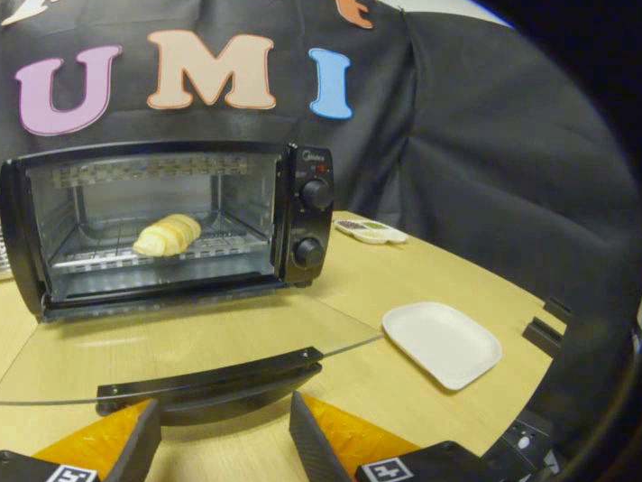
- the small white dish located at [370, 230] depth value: 71 centimeters
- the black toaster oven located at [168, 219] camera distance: 28 centimeters
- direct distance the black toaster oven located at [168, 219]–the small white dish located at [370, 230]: 52 centimeters
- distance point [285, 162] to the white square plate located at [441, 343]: 29 centimeters
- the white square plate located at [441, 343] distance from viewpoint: 30 centimeters
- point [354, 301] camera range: 38 centimeters
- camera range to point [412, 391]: 23 centimeters
